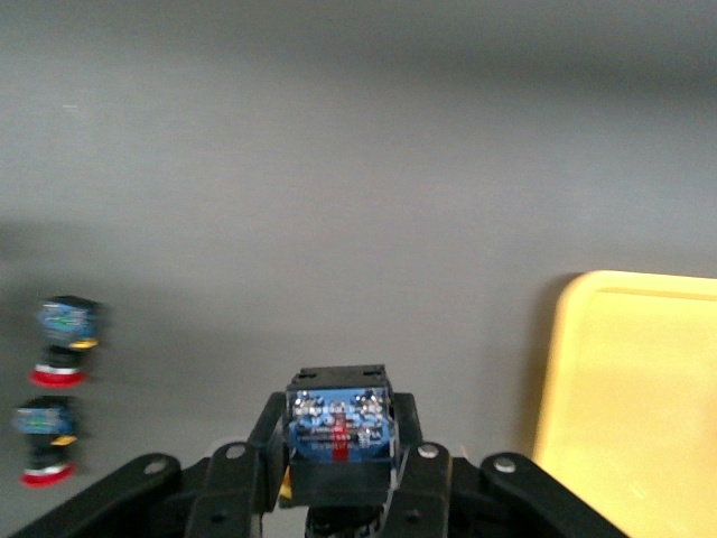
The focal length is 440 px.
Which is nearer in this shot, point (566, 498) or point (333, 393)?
point (566, 498)

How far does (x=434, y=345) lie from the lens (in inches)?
15.97

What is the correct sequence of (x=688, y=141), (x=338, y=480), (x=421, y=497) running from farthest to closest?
1. (x=688, y=141)
2. (x=338, y=480)
3. (x=421, y=497)

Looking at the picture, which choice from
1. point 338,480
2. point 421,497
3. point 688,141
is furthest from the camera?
point 688,141

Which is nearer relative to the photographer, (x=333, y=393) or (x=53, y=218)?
(x=333, y=393)

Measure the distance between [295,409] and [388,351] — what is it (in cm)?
28.0

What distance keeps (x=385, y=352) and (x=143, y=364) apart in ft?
0.761

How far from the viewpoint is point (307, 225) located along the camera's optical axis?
39.1 cm

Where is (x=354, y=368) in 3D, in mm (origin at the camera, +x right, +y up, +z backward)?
(-3, -35, -157)

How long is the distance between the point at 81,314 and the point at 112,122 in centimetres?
17.3

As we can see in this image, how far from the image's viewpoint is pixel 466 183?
1.258 ft

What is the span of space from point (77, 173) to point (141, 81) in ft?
0.332

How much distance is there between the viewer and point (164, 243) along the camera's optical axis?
396 mm

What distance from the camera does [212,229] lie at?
0.393m

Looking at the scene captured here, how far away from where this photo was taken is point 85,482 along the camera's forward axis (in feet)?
1.418

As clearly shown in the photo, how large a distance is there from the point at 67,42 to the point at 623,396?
0.595 meters

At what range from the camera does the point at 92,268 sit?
400 mm

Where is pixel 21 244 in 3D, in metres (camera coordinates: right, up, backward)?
(-0.315, 0.024, -0.398)

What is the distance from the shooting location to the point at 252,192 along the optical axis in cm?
38.8

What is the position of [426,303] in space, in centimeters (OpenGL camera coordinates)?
(5.9, -3.0, -40.0)

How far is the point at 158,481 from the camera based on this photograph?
0.344 feet

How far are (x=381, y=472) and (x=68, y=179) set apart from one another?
0.402 meters
